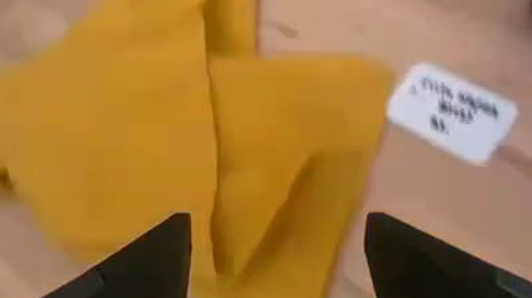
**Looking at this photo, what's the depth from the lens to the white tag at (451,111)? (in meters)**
approximately 0.198 m

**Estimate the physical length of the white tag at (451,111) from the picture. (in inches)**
approximately 2.0 in

